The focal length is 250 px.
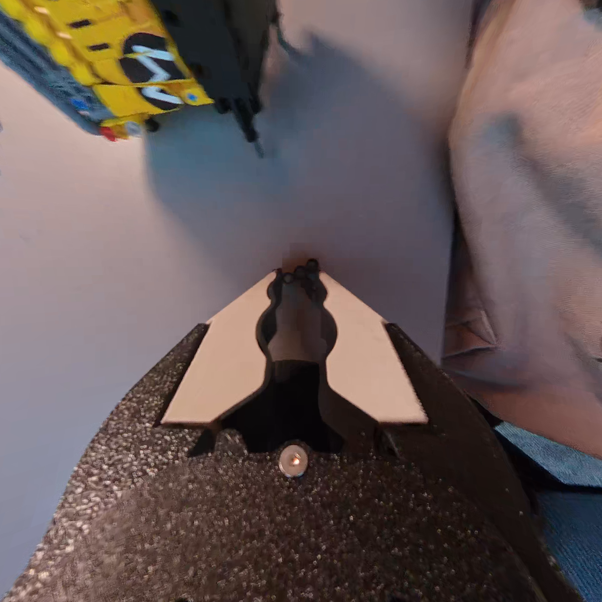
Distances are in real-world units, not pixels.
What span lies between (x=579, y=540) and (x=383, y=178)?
32.7 centimetres

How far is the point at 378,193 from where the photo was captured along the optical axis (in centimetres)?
15.8

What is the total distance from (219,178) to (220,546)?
6.83 inches

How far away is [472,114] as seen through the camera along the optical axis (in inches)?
5.05

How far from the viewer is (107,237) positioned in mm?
164

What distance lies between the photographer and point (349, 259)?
0.158 metres

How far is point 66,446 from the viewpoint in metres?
0.162

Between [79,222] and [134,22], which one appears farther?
[79,222]

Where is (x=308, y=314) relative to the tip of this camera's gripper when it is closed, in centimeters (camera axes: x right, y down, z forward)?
(0.4, 2.3, 0.6)

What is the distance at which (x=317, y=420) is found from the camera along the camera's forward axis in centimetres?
13.8

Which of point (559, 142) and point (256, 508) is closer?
point (256, 508)

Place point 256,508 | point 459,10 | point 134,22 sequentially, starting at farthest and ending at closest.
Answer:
point 459,10 > point 134,22 > point 256,508

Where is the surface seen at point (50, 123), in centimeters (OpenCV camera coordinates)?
(-16.4, -11.6, 16.6)

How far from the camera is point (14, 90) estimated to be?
0.167m

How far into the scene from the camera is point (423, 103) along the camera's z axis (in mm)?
157

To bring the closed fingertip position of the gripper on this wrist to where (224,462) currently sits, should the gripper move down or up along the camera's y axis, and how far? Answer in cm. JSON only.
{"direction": "down", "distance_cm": 4.8}

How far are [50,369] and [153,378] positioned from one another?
15.1cm

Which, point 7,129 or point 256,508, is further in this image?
point 7,129

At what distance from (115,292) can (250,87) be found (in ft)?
0.464

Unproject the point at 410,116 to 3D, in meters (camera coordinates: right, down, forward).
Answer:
(0.068, -0.115, 0.157)

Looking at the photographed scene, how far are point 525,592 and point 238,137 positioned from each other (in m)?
0.207

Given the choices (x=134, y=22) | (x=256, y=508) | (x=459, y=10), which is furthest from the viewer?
(x=459, y=10)

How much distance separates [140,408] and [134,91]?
13.8cm

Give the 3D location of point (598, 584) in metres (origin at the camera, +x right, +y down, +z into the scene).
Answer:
(0.239, 0.228, 0.203)

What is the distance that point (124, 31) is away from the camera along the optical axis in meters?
0.094

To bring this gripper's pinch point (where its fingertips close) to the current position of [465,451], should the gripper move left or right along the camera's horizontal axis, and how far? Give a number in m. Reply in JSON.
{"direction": "right", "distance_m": 0.038}

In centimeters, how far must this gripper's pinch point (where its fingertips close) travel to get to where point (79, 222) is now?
14.9
